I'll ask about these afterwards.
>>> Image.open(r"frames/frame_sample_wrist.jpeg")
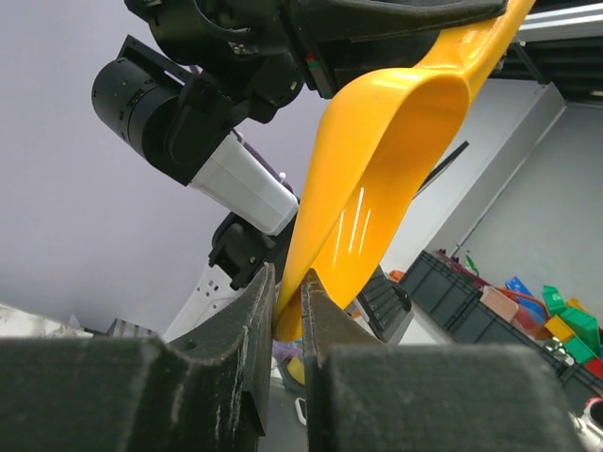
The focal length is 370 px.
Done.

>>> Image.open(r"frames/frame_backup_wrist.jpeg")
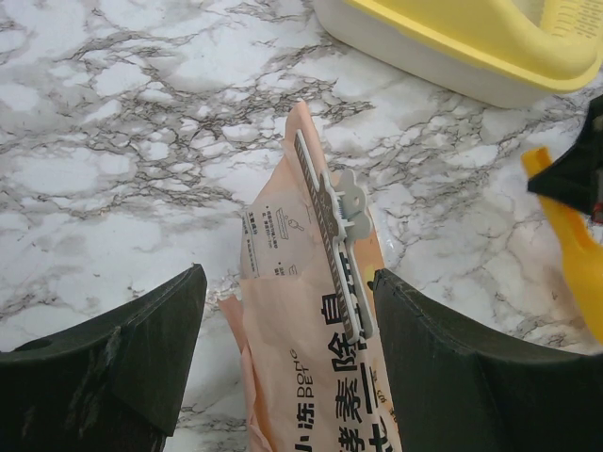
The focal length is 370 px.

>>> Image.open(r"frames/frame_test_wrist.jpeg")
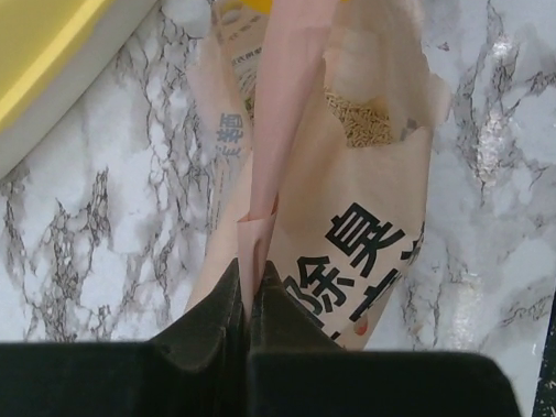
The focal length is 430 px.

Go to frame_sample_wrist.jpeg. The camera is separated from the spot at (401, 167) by 16 centimetres.
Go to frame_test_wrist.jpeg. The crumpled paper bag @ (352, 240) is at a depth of 16 centimetres.
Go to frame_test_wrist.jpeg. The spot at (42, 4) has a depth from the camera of 29 centimetres.
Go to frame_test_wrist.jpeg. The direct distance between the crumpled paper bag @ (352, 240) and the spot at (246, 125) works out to 6 centimetres.
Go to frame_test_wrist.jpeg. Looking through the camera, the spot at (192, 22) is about 38 centimetres away.
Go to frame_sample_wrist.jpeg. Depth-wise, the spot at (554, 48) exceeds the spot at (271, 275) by 227 centimetres.
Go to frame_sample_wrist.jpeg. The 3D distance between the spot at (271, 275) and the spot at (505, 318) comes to 238 centimetres.
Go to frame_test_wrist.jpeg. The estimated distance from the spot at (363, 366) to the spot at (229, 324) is 6 centimetres.
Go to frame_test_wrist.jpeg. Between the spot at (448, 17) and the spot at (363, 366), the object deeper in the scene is the spot at (448, 17).
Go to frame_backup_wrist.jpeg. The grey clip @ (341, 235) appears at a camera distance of 20 centimetres.
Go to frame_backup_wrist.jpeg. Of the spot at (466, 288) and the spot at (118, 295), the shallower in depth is the spot at (118, 295).
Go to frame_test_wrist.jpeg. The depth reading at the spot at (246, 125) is 18 centimetres.
